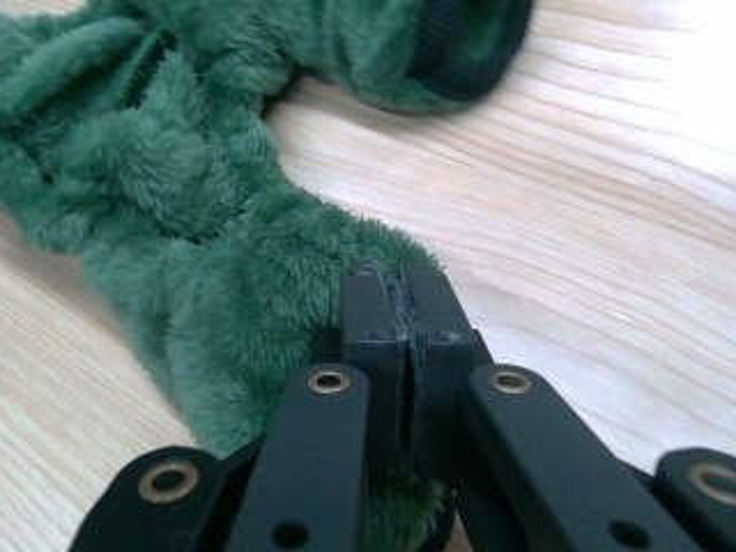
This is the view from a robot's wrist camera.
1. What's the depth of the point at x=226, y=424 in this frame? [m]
about 0.092 m
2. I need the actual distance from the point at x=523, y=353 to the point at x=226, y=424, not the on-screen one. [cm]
about 6.6 cm
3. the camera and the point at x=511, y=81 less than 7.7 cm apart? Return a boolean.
false
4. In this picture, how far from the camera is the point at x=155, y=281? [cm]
about 11.2 cm
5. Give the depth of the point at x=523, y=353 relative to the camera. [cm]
about 11.4 cm
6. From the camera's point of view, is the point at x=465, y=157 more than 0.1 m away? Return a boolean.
true
